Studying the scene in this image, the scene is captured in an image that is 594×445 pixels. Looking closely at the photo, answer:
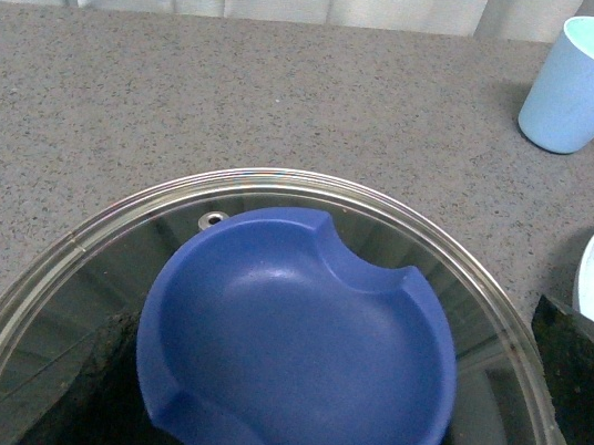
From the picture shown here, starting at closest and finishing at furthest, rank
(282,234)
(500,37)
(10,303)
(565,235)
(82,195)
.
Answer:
(282,234) < (10,303) < (82,195) < (565,235) < (500,37)

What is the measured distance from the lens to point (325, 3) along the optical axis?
415 millimetres

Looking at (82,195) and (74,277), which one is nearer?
(74,277)

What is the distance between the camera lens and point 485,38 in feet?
1.55

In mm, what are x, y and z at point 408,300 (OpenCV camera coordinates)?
(22, 16, 87)

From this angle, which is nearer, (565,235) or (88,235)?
(88,235)

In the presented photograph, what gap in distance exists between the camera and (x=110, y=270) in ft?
0.47

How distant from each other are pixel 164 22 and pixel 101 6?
5.5 cm

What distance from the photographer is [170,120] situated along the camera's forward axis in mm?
314

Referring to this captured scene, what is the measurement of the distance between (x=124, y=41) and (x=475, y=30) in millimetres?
359

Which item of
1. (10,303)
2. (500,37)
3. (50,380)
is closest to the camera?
(50,380)

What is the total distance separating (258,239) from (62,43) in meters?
0.34

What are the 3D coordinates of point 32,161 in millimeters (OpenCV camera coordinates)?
(-162, -38, 272)

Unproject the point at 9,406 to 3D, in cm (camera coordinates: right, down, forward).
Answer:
(-4.3, 2.7, 6.5)

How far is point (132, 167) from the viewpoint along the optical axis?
28.0 cm

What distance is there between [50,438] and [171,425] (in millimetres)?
17

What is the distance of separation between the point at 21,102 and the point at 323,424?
0.32m

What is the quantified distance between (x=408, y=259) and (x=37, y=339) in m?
0.12

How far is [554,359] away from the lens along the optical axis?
0.291ft

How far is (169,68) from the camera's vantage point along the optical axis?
351 millimetres

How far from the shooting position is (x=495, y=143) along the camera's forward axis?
0.36m

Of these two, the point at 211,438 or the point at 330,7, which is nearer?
the point at 211,438

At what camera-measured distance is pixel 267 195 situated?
16.2cm
